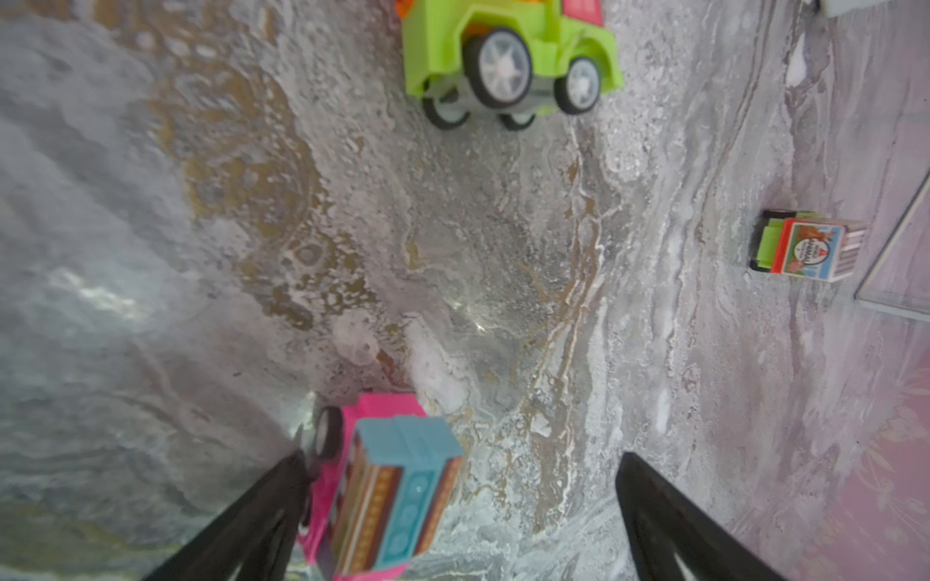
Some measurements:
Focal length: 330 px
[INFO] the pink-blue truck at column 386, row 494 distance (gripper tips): 0.028 metres
